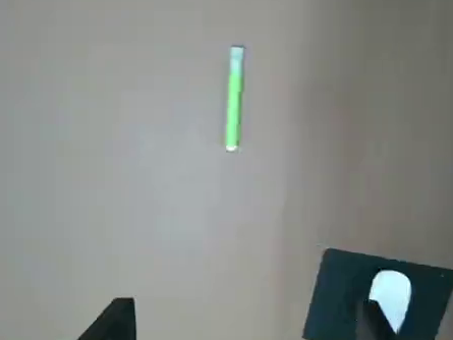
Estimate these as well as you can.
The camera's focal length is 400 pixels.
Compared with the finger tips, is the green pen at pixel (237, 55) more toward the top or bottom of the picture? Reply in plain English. The green pen at pixel (237, 55) is closer to the top edge than the finger tips.
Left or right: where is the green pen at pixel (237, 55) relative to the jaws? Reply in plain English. The green pen? left.
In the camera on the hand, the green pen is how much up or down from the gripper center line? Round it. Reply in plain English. 6 inches up.
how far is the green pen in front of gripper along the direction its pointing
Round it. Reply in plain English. Something like 15 inches.
